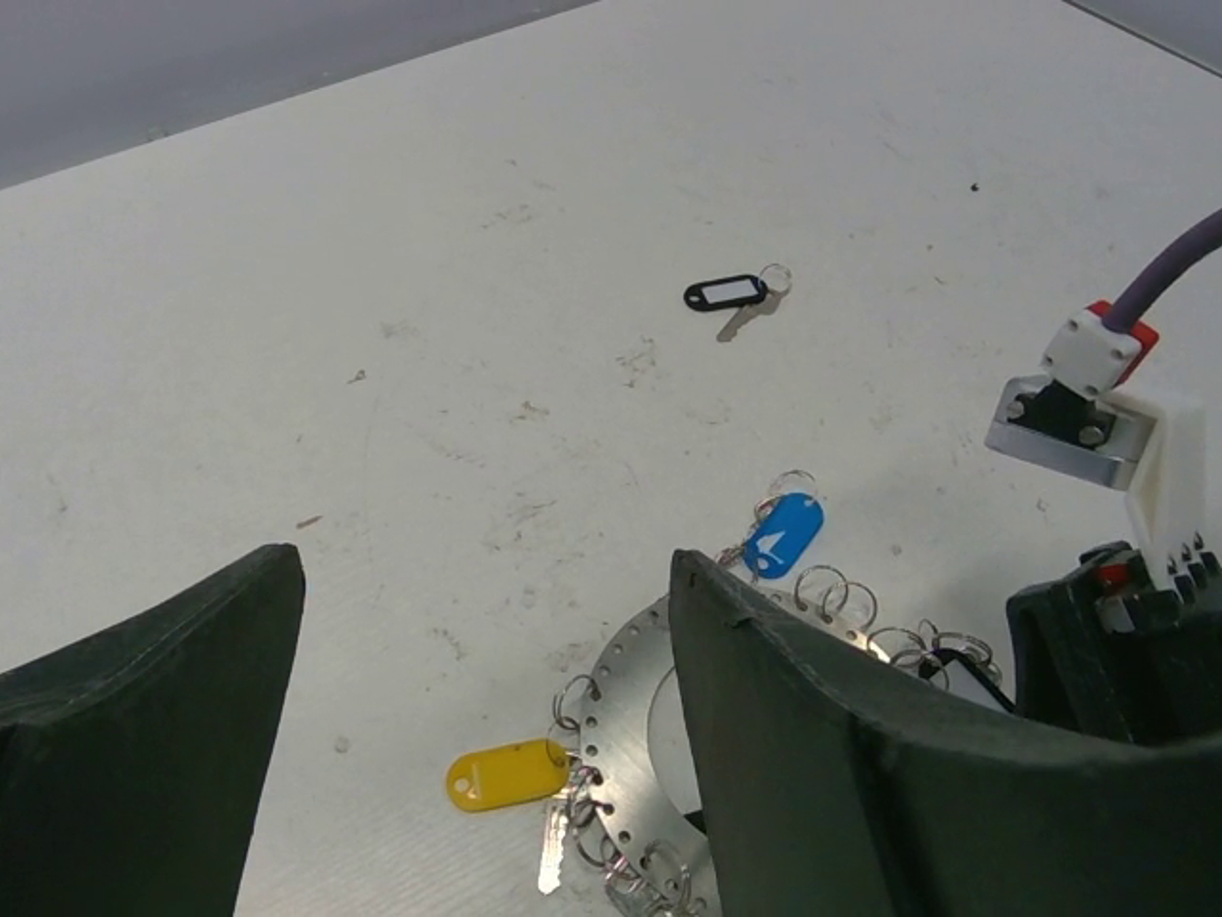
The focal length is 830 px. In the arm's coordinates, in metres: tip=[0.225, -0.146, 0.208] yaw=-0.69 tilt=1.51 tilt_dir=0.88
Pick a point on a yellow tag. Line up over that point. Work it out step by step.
Yellow tag: pixel (506, 774)
Going straight down, the gripper lands at: (508, 825)
Error right in the image ≈ 0.000 m
Error up in the image ≈ 0.019 m
Image right, in the arm's axes = (cos(yaw), sin(yaw)) = (cos(-0.69), sin(-0.69)) = (0.771, -0.637)
Image up, in the arm's axes = (-sin(yaw), cos(yaw)) = (0.637, 0.771)
Move = error right × image right + error up × image up = 0.000 × (0.771, -0.637) + 0.019 × (0.637, 0.771) = (0.012, 0.015) m
New position = tip + move = (0.225, -0.146) + (0.012, 0.015) = (0.237, -0.131) m
Distance to move = √(0.012² + 0.015²) = 0.019 m
Lined up already (within 0.02 m)? 0.019 < 0.02, so yes
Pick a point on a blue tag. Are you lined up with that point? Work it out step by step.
Blue tag: pixel (793, 524)
Going straight down, the gripper lands at: (508, 825)
Error right in the image ≈ 0.131 m
Error up in the image ≈ 0.130 m
Image right, in the arm's axes = (cos(yaw), sin(yaw)) = (cos(-0.69), sin(-0.69)) = (0.771, -0.637)
Image up, in the arm's axes = (-sin(yaw), cos(yaw)) = (0.637, 0.771)
Move = error right × image right + error up × image up = 0.131 × (0.771, -0.637) + 0.130 × (0.637, 0.771) = (0.184, 0.017) m
New position = tip + move = (0.225, -0.146) + (0.184, 0.017) = (0.409, -0.129) m
Distance to move = √(0.184² + 0.017²) = 0.185 m
Lined up (within 0.02 m)? 0.185 ≥ 0.02, so no
